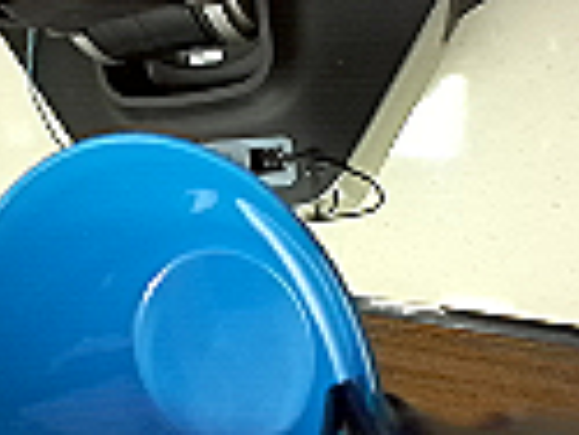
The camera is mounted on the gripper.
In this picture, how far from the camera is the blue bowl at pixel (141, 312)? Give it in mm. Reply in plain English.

The blue bowl at pixel (141, 312) has a depth from the camera of 209 mm.

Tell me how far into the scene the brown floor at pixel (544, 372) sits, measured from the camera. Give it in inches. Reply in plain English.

The distance from the camera to the brown floor at pixel (544, 372) is 29.3 in.

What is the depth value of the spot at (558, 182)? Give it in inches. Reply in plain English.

The range from the camera to the spot at (558, 182) is 25.5 in.

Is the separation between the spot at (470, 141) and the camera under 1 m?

yes

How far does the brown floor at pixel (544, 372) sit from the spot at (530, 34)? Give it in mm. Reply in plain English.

Measured in 3D, the distance from the spot at (530, 34) to the brown floor at pixel (544, 372) is 575 mm.

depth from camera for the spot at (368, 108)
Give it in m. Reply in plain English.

The z-distance from the camera to the spot at (368, 108) is 0.385 m.

